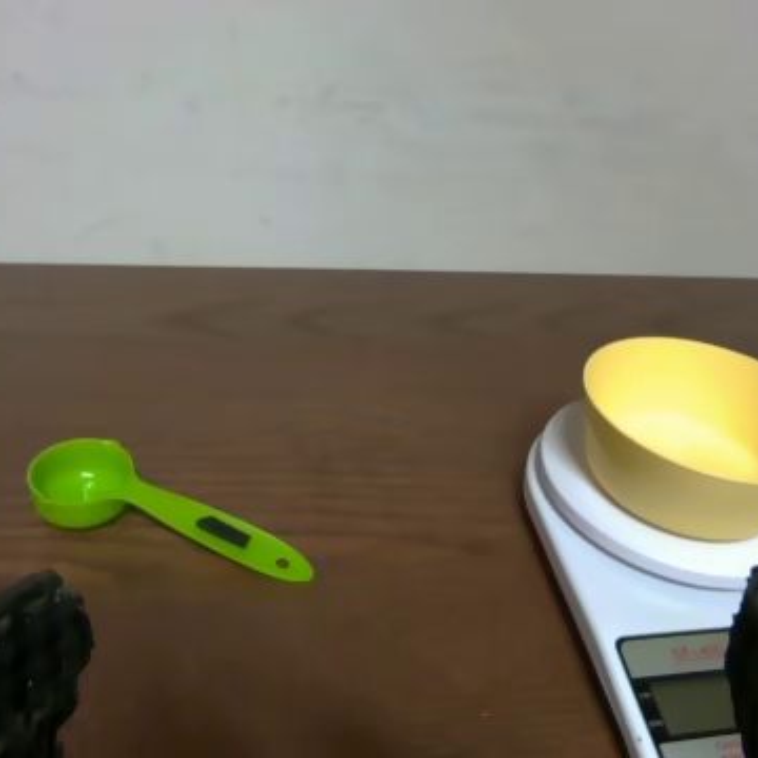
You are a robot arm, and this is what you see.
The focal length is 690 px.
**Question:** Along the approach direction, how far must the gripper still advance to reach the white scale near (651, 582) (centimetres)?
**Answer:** 15.6 centimetres

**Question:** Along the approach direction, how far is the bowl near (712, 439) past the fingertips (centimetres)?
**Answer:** 23.9 centimetres

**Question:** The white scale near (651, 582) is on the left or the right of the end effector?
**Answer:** Right

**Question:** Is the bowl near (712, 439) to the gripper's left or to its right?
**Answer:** Right

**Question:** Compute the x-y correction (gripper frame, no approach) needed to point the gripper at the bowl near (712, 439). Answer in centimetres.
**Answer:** 15.6 centimetres to the right, then 11.4 centimetres down

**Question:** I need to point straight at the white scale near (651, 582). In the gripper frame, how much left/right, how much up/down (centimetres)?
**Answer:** 10.2 centimetres to the right, then 13.6 centimetres down

